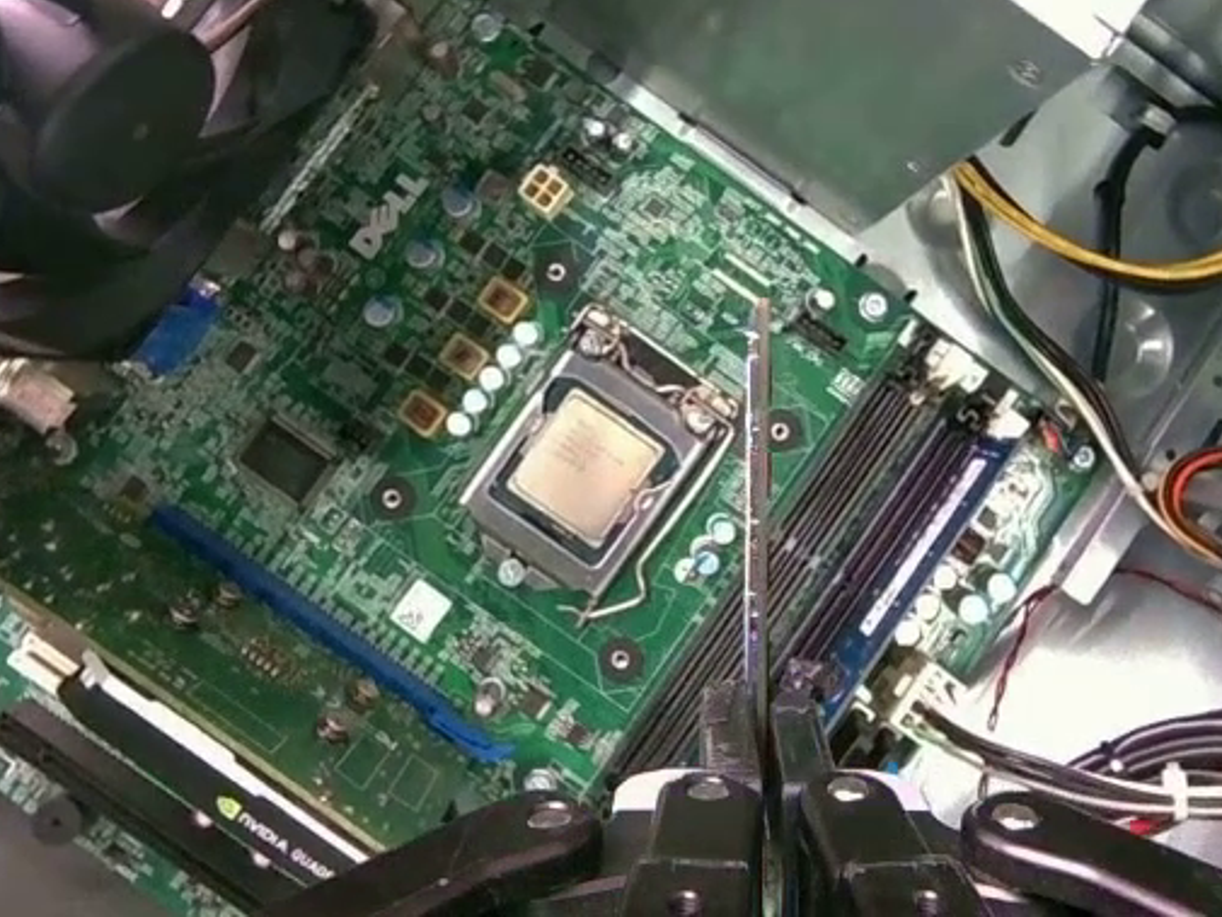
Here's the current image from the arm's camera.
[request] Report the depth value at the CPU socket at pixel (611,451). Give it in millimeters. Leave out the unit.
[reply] 256
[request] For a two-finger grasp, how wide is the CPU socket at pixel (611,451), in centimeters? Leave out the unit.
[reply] 5.0
